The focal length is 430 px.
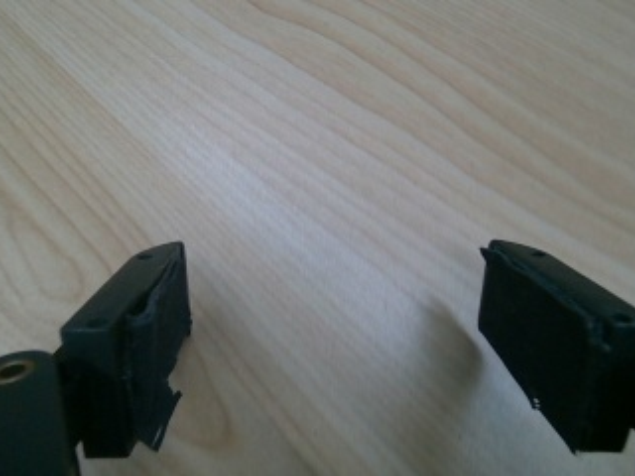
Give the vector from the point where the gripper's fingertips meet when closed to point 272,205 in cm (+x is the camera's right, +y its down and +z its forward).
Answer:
(-1.7, -1.6, 1.3)

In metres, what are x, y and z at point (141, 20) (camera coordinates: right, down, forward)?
(-0.064, -0.079, 0.153)

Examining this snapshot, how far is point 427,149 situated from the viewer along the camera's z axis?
5.52 inches

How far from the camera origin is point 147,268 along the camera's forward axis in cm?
7.8

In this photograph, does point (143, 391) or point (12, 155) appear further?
point (12, 155)

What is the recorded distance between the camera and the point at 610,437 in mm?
68

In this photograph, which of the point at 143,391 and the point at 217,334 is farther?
the point at 217,334

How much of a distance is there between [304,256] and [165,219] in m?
0.041

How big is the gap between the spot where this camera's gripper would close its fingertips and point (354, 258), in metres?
0.010

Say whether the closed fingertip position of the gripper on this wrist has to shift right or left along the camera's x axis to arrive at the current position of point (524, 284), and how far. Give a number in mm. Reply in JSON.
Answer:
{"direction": "right", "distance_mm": 34}

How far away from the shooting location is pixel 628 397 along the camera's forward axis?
66 mm

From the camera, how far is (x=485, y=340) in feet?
0.380

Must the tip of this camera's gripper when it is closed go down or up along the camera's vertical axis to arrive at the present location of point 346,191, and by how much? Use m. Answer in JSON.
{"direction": "up", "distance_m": 0.020}

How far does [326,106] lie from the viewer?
0.144 m

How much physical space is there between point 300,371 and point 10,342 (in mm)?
70

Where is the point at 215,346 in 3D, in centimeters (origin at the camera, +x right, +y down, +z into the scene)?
(-2.6, 2.7, 10.7)

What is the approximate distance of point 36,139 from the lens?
0.415 ft

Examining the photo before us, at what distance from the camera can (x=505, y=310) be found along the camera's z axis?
8.6 centimetres

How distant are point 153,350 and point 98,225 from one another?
2.50 inches

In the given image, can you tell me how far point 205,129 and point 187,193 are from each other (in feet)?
0.078

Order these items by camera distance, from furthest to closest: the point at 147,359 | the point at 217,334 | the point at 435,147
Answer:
1. the point at 435,147
2. the point at 217,334
3. the point at 147,359

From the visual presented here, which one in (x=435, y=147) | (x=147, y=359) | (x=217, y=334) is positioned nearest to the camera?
(x=147, y=359)

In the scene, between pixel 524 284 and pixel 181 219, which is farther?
pixel 181 219

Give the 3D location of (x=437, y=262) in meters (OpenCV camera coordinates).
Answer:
(0.034, 0.007, 0.123)

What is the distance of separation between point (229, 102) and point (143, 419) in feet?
0.339

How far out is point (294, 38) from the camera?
15.7 centimetres

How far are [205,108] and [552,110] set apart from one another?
0.391 feet
